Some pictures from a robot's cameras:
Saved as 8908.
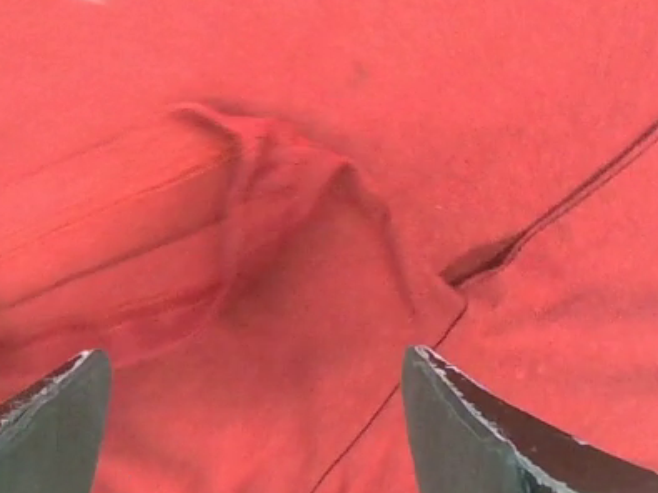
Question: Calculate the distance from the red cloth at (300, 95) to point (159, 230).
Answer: 2.5 inches

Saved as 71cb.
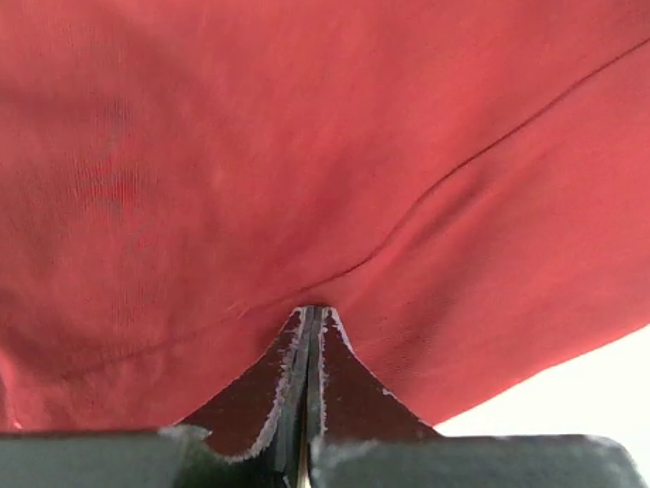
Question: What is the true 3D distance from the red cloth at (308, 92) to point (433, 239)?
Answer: 2.1 inches

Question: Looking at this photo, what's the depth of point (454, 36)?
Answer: 5.2 inches

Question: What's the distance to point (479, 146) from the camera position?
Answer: 5.7 inches

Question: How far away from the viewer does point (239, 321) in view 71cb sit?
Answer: 6.1 inches

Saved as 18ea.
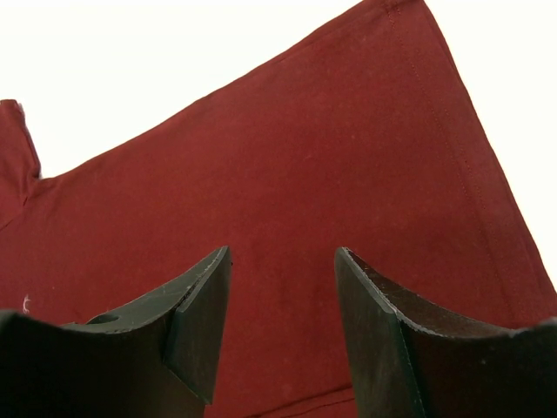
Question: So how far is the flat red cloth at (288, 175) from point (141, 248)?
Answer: 5.6 inches

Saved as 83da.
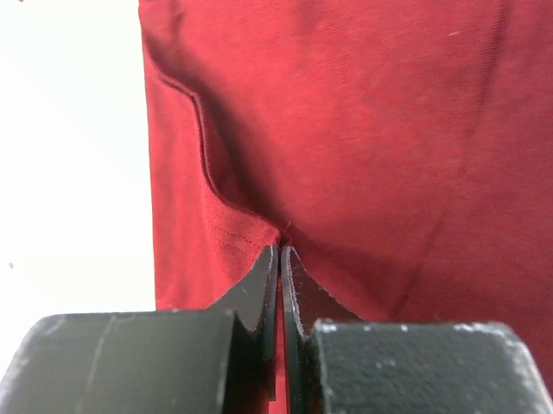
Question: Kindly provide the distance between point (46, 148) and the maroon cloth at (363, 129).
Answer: 14.3 inches

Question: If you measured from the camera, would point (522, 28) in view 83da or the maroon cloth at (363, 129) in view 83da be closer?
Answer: point (522, 28) in view 83da

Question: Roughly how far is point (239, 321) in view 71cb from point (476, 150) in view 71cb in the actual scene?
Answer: 3.1 inches

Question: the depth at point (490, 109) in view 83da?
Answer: 4.3 inches

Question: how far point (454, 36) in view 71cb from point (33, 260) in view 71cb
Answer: 4.7 inches

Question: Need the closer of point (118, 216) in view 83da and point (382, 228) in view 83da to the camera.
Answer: point (382, 228) in view 83da

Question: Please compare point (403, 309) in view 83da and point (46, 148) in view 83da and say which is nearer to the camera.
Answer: point (403, 309) in view 83da

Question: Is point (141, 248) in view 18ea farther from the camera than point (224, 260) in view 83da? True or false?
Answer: true

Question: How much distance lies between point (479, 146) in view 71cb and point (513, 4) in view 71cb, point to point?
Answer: 1.4 inches

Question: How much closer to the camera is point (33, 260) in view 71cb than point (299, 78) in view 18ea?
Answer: 4.5 inches

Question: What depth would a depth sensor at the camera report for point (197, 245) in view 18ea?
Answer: 10.8 inches

